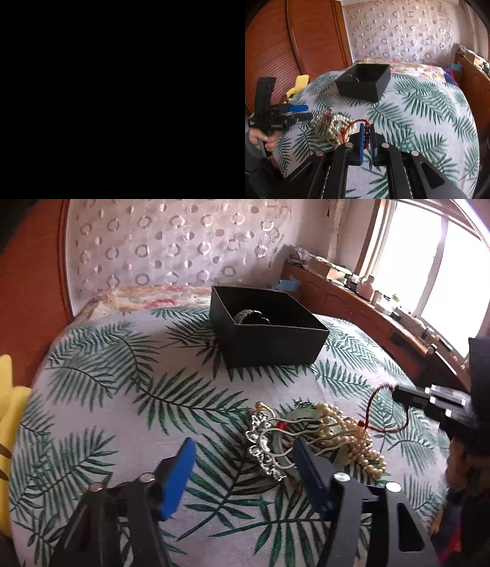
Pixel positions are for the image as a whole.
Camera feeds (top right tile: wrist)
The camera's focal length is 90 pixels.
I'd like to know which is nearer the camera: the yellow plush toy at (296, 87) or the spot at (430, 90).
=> The spot at (430, 90).
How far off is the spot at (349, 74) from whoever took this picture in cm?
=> 30.3 centimetres.
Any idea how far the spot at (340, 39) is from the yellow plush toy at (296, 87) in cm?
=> 99.0 centimetres.
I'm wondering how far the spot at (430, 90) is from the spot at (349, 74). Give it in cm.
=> 26.9 centimetres.
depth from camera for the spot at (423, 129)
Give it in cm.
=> 15.7 centimetres.
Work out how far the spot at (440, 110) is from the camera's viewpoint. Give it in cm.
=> 18.2 centimetres.
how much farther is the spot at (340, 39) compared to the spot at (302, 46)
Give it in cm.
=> 45.7 centimetres.
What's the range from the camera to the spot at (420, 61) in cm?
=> 169.8 centimetres.
